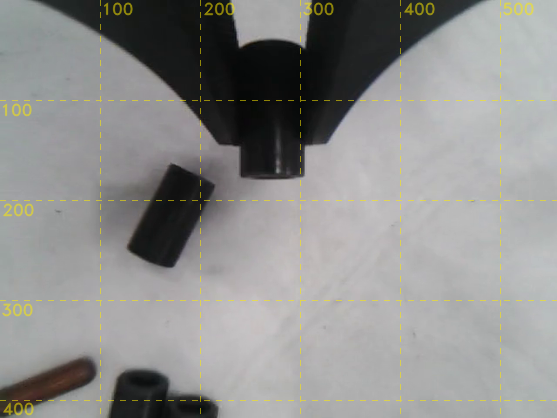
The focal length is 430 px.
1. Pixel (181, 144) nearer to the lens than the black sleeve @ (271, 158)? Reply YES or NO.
NO
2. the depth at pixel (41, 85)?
~0.162 m
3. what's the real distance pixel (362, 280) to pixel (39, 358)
~0.120 m
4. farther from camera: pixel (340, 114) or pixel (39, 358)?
pixel (39, 358)
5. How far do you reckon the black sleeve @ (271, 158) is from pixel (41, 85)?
~0.109 m
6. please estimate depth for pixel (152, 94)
~0.162 m
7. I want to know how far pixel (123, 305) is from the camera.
~0.158 m
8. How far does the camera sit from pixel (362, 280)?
~0.158 m
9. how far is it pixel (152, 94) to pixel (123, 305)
~0.079 m
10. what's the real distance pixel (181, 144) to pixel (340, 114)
~0.081 m
